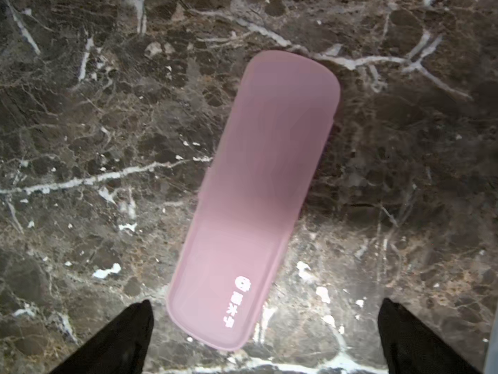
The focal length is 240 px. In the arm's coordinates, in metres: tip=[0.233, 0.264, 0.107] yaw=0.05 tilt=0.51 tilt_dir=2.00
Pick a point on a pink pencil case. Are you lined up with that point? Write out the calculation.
Pink pencil case: at (255, 187)
Where the gripper would land: (288, 246)
Error right in the picture ~ -0.028 m
Error up in the picture ~ 0.044 m
Picture right, in the arm's axes = (cos(yaw), sin(yaw)) = (cos(0.05), sin(0.05)) = (0.999, 0.050)
Picture up, in the arm's axes = (-sin(yaw), cos(yaw)) = (-0.050, 0.999)
Move = error right * picture right + error up * picture up = -0.028 * (0.999, 0.050) + 0.044 * (-0.050, 0.999) = (-0.030, 0.043) m
New position = tip + move = (0.233, 0.264) + (-0.030, 0.043) = (0.203, 0.307) m
Distance to move = sqrt((-0.030)**2 + 0.043**2) = 0.052 m
Lined up (within 0.02 m)? 0.052 >= 0.02, so no
